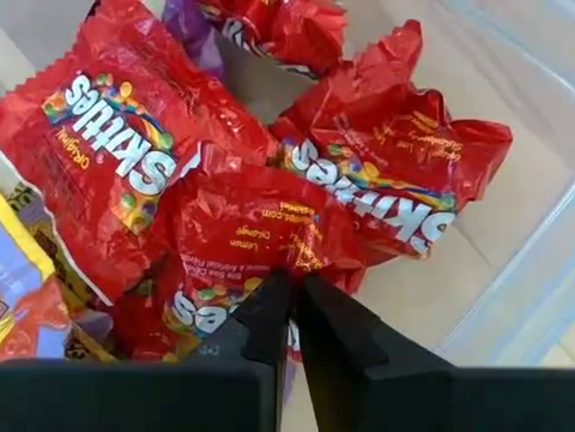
| camera-nearest of pixel x=244, y=99 and pixel x=326, y=106 | Pixel x=326, y=106. |
| proximity winner pixel x=198, y=160 vs pixel x=480, y=220 | Pixel x=198, y=160. |
| point-to-point distance pixel x=480, y=220–pixel x=256, y=24 | 112 mm. |
| pixel x=413, y=155 depth (from camera) | 111 mm. |
| viewer distance to pixel x=345, y=210 | 110 mm. |
| Euclidean pixel x=326, y=106–pixel x=413, y=155 | 28 mm. |
